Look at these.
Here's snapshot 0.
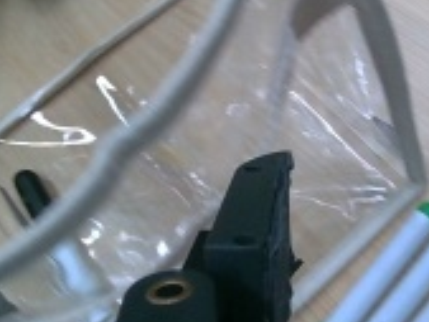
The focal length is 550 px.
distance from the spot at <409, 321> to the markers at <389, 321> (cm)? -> 1.3 cm
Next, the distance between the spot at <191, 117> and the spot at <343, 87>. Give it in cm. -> 10.4 cm
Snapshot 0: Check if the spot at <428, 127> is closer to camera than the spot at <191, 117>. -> yes
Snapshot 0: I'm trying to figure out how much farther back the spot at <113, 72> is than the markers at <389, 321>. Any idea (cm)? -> 15.2 cm
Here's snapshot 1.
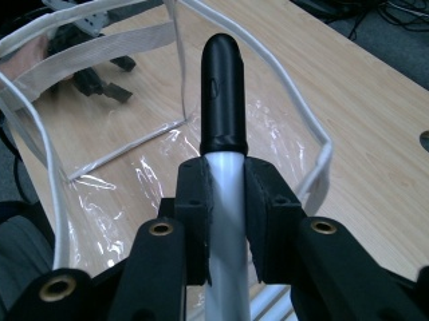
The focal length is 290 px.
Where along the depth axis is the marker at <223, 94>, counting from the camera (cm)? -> 11.7 cm
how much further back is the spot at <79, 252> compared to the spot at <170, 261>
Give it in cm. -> 27.9 cm
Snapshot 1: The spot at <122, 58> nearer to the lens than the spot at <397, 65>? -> yes
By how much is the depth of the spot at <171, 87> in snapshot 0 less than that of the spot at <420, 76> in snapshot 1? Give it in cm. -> 125.2 cm
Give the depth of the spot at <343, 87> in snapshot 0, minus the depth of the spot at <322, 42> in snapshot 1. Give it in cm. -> -21.3 cm
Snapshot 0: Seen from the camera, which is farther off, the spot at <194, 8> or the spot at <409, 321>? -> the spot at <194, 8>
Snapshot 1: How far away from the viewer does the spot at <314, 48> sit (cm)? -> 55.6 cm
